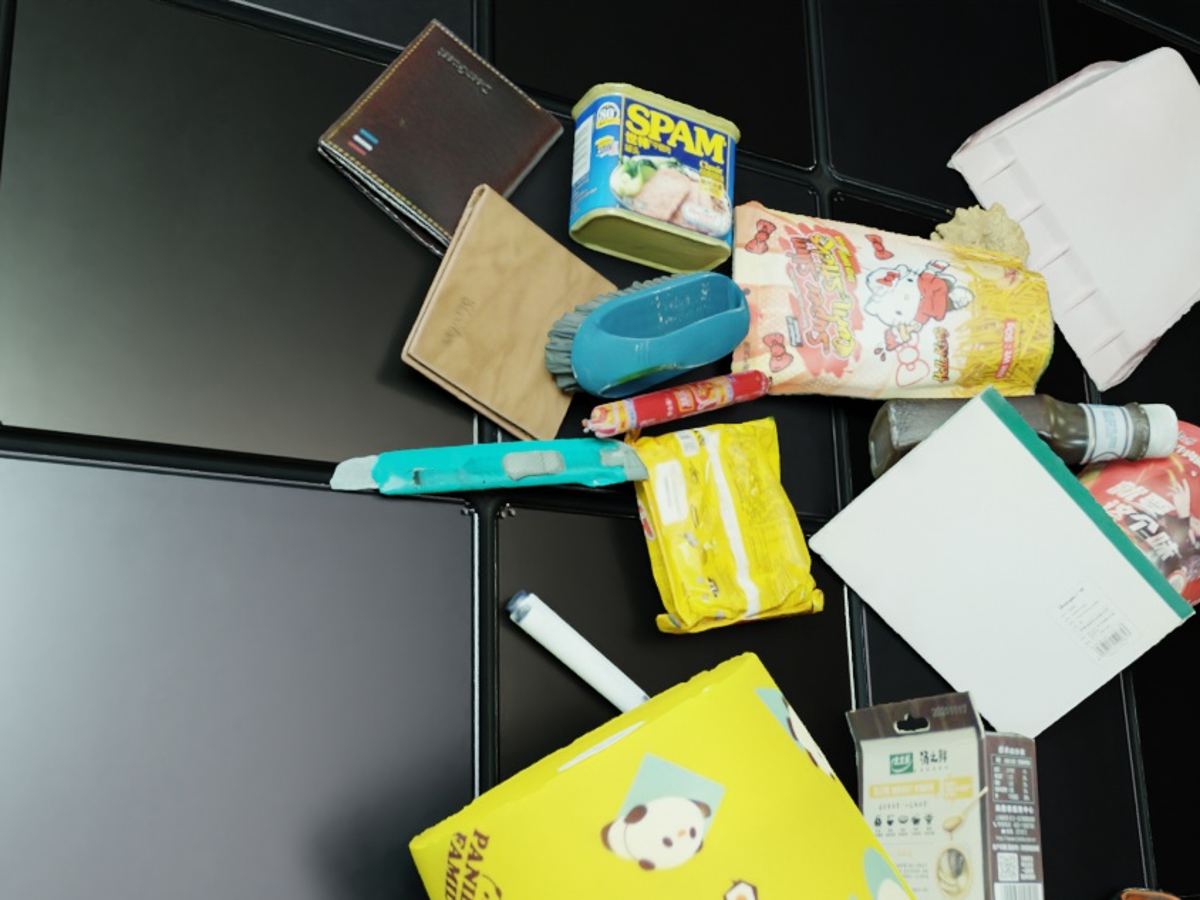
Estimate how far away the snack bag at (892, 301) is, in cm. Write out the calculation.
Opposite edges: (732, 277), (1047, 291)
True size ≈ 20.5 cm
Apparent size = √((1047 − 732)² + (291 − 277)²) = 315 px
Focal length ≈ 1300 px
Depth = focal length × true size ÷ apparent size = 1300 × 20.5 ÷ 315 = 84.6 cm
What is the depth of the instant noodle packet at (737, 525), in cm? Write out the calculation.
Opposite edges: (710, 424), (743, 622)
True size ≈ 11.8 cm
Apparent size = √((743 − 710)² + (622 − 424)²) = 201 px
Depth = focal length × true size ÷ apparent size = 1300 × 11.8 ÷ 201 = 76.3 cm
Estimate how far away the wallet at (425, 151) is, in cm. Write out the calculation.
Opposite edges: (502, 73), (380, 207)
True size ≈ 10.2 cm
Apparent size = √((502 − 380)² + (207 − 73)²) = 181 px
Depth = focal length × true size ÷ apparent size = 1300 × 10.2 ÷ 181 = 73.3 cm
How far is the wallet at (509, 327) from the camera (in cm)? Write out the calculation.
Opposite edges: (551, 236), (473, 409)
True size ≈ 10.6 cm
Apparent size = √((551 − 473)² + (409 − 236)²) = 190 px
Depth = focal length × true size ÷ apparent size = 1300 × 10.6 ÷ 190 = 72.5 cm
